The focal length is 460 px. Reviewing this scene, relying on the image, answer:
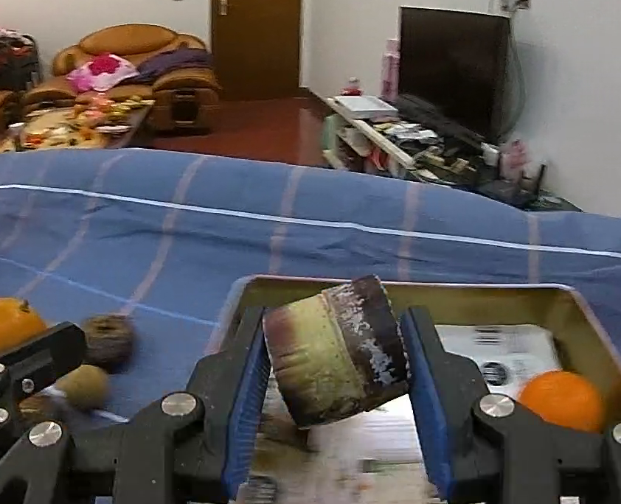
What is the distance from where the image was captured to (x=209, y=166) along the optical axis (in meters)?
0.362

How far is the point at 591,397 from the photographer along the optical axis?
0.179 metres

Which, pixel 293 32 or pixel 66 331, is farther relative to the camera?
pixel 293 32

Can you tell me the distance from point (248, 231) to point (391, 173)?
1448mm

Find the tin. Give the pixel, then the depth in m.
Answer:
[586, 321], 0.218 m

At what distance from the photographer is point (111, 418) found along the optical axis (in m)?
0.216

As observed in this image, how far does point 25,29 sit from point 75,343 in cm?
454.9

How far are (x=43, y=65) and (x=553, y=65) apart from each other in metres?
4.170

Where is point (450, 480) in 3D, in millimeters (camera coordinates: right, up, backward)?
(22, -38, -65)

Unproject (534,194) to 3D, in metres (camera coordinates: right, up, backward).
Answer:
(0.650, 0.157, -1.199)

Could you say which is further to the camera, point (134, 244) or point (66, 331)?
point (134, 244)

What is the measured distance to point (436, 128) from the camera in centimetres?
170.4

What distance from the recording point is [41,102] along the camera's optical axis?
2.776 metres

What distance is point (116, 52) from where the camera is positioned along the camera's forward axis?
3279 mm

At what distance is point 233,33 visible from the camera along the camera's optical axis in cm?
387.2

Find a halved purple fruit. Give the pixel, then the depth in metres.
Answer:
[339, 358], 0.101 metres

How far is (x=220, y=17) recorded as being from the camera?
12.339ft

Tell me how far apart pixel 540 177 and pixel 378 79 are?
1706 millimetres

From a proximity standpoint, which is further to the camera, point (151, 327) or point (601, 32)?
point (601, 32)
